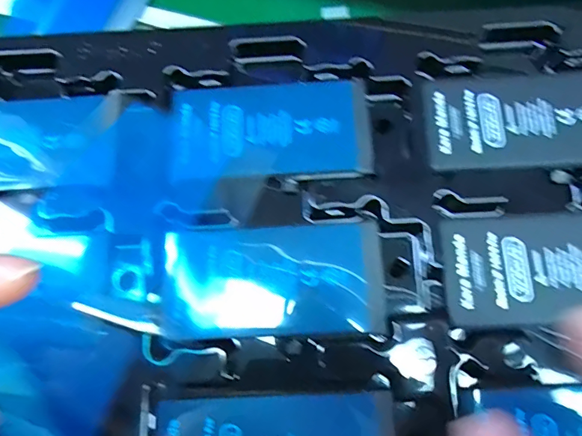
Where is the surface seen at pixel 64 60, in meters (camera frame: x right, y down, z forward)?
(-0.100, -0.070, 0.191)

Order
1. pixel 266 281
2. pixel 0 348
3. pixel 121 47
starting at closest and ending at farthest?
pixel 0 348
pixel 266 281
pixel 121 47

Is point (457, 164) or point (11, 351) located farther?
point (457, 164)

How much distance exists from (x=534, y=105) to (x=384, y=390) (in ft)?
0.433

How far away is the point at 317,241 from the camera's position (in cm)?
17.3

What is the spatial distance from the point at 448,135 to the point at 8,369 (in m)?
0.180

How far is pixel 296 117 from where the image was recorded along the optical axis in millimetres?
185

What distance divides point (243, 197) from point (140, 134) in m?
0.052

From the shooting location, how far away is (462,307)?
0.161 meters

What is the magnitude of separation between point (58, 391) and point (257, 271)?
8.0 cm

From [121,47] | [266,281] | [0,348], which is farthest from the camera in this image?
[121,47]

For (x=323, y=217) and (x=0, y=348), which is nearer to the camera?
(x=0, y=348)

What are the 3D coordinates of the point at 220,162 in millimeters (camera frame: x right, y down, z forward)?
(-30, -23, 182)

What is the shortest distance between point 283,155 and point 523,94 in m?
0.106

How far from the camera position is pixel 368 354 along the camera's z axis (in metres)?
0.160

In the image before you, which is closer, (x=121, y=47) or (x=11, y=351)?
(x=11, y=351)

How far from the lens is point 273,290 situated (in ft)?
0.549

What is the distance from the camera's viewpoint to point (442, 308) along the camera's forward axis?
0.537 ft

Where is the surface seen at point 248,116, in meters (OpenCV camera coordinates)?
(-0.019, -0.044, 0.187)

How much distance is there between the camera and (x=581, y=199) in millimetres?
174

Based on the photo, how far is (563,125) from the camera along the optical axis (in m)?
0.179

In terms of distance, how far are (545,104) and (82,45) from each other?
0.662 feet

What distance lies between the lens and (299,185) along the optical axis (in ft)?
0.586
